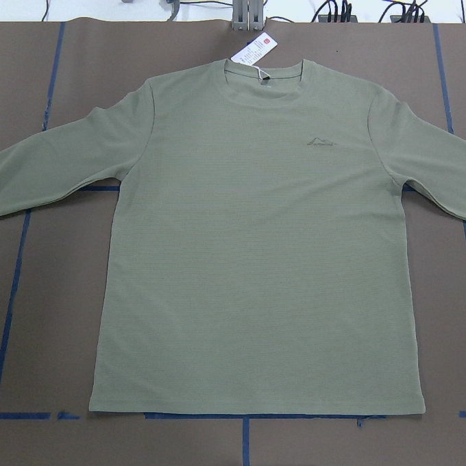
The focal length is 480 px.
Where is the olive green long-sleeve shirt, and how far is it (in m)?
(258, 257), 0.852 m
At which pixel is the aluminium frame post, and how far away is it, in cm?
(247, 14), 98.7 cm
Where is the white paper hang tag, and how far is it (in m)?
(256, 48), 1.012 m
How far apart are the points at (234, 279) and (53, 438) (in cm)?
37.6
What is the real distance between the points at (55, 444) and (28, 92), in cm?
68.0
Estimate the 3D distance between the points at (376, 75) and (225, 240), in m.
0.476
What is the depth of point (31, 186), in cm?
89.3
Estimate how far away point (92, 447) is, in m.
0.736
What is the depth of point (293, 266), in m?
0.846
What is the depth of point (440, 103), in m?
0.975
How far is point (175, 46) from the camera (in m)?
1.023
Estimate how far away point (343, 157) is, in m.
0.923
